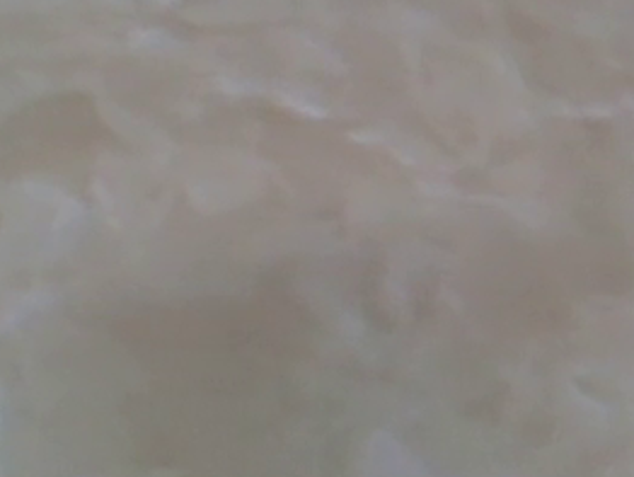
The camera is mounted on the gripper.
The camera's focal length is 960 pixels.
> What's the camera depth reading for the spot at pixel (32,318)?
(A) 229 mm
(B) 109 mm
A
> Let me know whether the spot at pixel (528,49) is farther from the camera than 210 mm.
(A) Yes
(B) No
A
> How far apart are the spot at pixel (523,451) and the spot at pixel (318,323) in real space, point to point?
(A) 61 mm
(B) 122 mm
(C) 31 mm
A
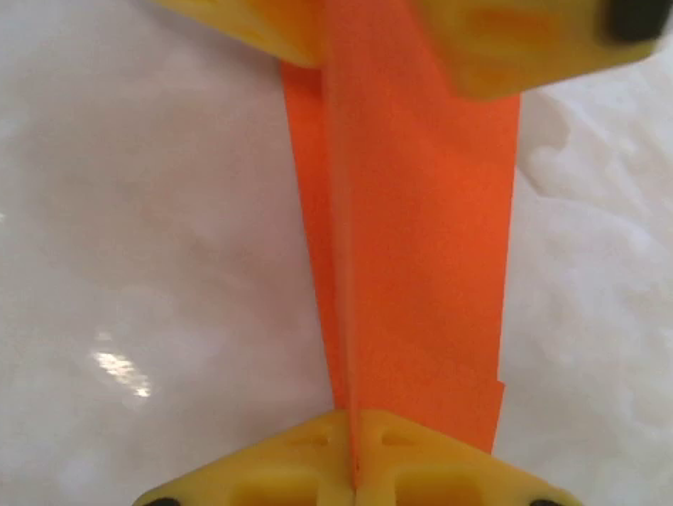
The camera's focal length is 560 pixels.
> What's the camera depth reading for the spot at pixel (652,97)?
(A) 162 mm
(B) 100 mm
A
> Let me know whether the spot at pixel (212,78) is farther from the camera than 70 mm.
(A) Yes
(B) No
A
> How far apart are the spot at pixel (58,184) and the spot at pixel (212,78) in real space, point to point?
(A) 39 mm
(B) 73 mm
A
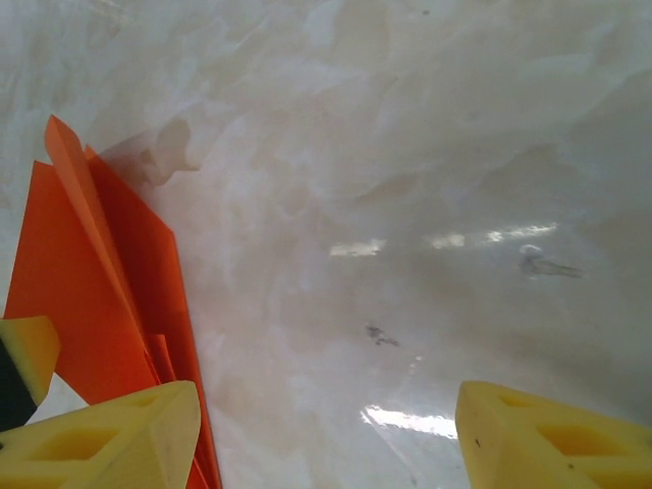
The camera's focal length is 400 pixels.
> What's the camera depth reading for the spot at pixel (484,471)?
(A) 44 mm
(B) 78 mm
B
> Let me know whether the spot at pixel (262,396) is farther from the camera than 66 mm.
(A) Yes
(B) No
A
> How far apart are the spot at pixel (499,370) and the spot at pixel (484,471) in real space, point to point?
(A) 39 mm
(B) 18 mm
A
